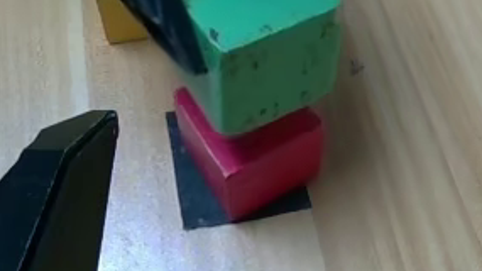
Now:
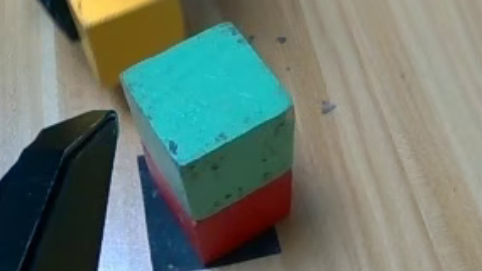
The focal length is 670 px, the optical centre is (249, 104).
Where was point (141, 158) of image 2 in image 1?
[170, 114]
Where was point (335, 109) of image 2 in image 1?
[364, 69]
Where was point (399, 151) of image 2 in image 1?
[429, 110]
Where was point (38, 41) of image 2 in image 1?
out of view
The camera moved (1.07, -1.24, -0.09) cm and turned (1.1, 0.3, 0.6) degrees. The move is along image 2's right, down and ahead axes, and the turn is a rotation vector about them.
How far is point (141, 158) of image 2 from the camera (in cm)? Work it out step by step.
Match in image 1: (170, 114)
Lens distortion: small
Without the rotation = (170, 114) rotated by (-1.1, -0.3, -0.6) degrees = (167, 128)
Parallax in y = 128 - 158 = -30 px
Pixels from centre = 128 - 104 = 24 px
Depth = (focal length · move down - pixels from centre · move ahead) / parallax = (670 · (-1.24) - 24 · (-0.09)) / (-30) = (-830.8 - (-2.16)) / (-30) = -828.64 / (-30) = 27.6 cm
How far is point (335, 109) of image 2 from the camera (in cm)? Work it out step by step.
Match in image 1: (364, 69)
Lens distortion: small
Without the rotation = (364, 69) rotated by (-1.1, -0.3, -0.6) degrees = (360, 81)
Parallax in y = 81 - 109 = -28 px
Pixels from centre = 81 - 104 = -23 px
Depth = (focal length · move down - pixels from centre · move ahead) / parallax = (670 · (-1.24) - (-23) · (-0.09)) / (-28) = (-830.8 - 2.07) / (-28) = -832.87 / (-28) = 29.7 cm
